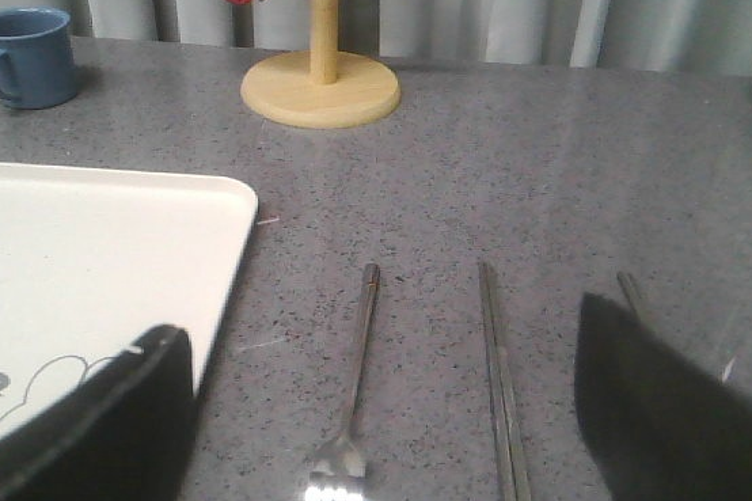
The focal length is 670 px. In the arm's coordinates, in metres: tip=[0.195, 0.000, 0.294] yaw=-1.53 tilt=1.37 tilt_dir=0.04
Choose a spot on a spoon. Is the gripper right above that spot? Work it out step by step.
Spoon: pixel (631, 293)
Where the gripper would land: below the picture
Error right in the picture ≈ 0.152 m
Error up in the picture ≈ 0.234 m
Picture right, in the arm's axes = (cos(yaw), sin(yaw)) = (cos(-1.53), sin(-1.53)) = (0.041, -0.999)
Picture up, in the arm's axes = (-sin(yaw), cos(yaw)) = (0.999, 0.041)
Move = error right × picture right + error up × picture up = 0.152 × (0.041, -0.999) + 0.234 × (0.999, 0.041) = (0.240, -0.142) m
Target = tip + move = (0.195, 0.000) + (0.240, -0.142) = (0.435, -0.142) m
Distance to move = √(0.240² + (-0.142)²) = 0.279 m
Lined up (within 0.02 m)? 0.279 ≥ 0.02, so no
